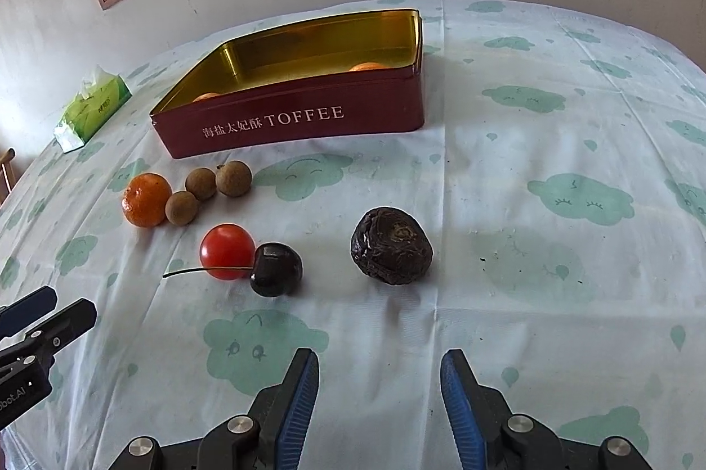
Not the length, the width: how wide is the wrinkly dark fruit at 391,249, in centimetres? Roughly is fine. 4 centimetres
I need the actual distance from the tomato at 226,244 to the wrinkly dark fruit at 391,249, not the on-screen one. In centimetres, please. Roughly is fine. 9 centimetres
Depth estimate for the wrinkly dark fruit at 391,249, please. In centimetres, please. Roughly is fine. 15 centimetres
